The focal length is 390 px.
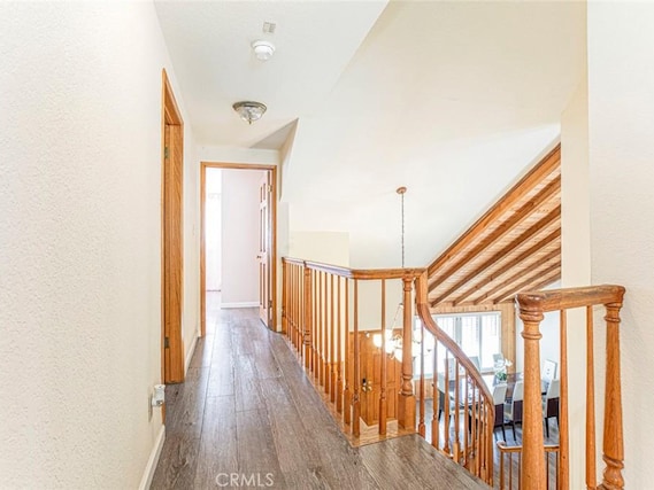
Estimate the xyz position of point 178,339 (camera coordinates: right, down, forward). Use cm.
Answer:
(-106, 67, 285)

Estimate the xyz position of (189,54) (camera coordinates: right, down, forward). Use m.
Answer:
(-0.81, -1.12, 2.35)

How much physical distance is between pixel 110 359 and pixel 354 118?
3078mm

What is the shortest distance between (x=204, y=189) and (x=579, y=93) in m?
3.78

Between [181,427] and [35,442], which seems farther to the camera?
[181,427]

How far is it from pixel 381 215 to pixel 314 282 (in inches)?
99.0

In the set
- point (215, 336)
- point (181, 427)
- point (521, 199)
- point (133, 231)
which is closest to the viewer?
point (133, 231)

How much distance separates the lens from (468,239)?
19.8 ft

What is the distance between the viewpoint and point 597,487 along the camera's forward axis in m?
1.22

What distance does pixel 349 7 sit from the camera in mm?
1873

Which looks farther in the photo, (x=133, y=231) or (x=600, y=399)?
(x=133, y=231)

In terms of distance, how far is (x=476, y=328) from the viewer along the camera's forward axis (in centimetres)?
957

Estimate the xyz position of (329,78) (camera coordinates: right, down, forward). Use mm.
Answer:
(19, -1150, 2722)

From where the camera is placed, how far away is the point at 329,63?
2.48m

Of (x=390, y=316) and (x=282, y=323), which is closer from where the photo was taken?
(x=282, y=323)

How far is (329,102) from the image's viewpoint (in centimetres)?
346

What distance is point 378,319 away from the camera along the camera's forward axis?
22.3 feet

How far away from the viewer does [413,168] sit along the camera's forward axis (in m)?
4.62

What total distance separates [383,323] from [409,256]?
4.51m

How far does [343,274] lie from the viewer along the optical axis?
2.39m

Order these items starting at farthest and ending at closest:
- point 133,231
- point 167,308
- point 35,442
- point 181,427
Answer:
1. point 167,308
2. point 181,427
3. point 133,231
4. point 35,442

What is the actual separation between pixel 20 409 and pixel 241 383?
2.22m

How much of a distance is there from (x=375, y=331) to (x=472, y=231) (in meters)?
2.30
